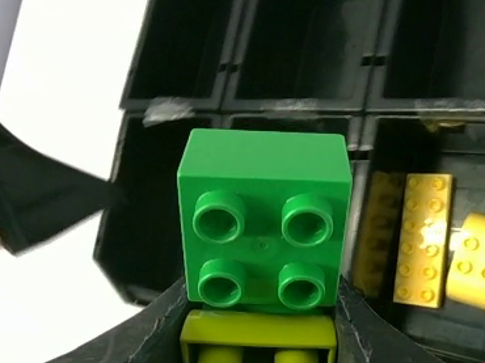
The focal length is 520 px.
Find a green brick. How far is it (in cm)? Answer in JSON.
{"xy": [265, 197], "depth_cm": 9.8}
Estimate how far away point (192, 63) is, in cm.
51.1
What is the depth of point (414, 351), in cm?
8.8
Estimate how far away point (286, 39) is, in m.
0.438
